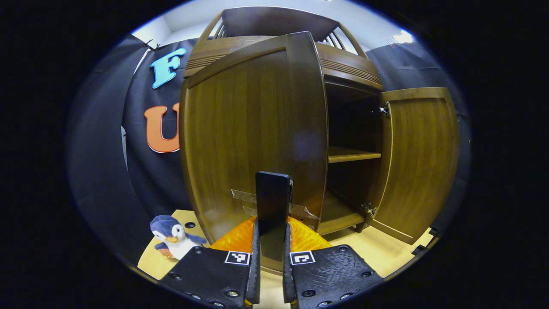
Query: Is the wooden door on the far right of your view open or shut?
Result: Open
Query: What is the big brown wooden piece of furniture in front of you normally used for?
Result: It is normally used for storing things.
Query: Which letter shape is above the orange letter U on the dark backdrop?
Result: The blue letter F is above the orange U.
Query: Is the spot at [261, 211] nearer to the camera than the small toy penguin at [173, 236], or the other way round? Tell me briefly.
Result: The spot at [261, 211] sits closer.
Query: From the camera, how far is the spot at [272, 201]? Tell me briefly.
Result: Its depth is about 11 centimetres.
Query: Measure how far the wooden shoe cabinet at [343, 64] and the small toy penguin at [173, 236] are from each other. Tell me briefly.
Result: I'd say 68 centimetres.
